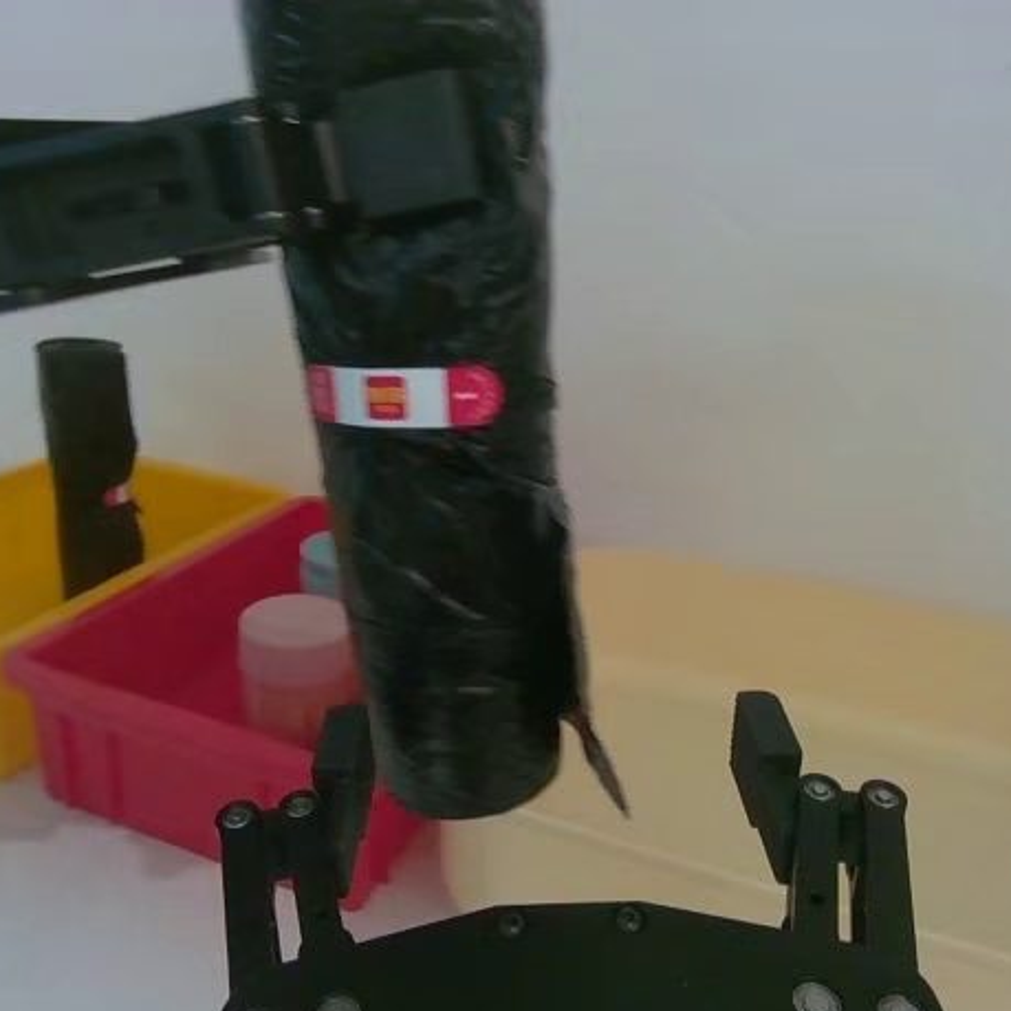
So which is further, the pink-lidded jar located at x=298, y=650 or the red-and-white label located at x=415, y=397?
=> The pink-lidded jar.
How much is the distance from the pink-lidded jar located at x=298, y=650 to the red-and-white label located at x=415, y=397, in cm?
=> Approximately 24.9 cm.
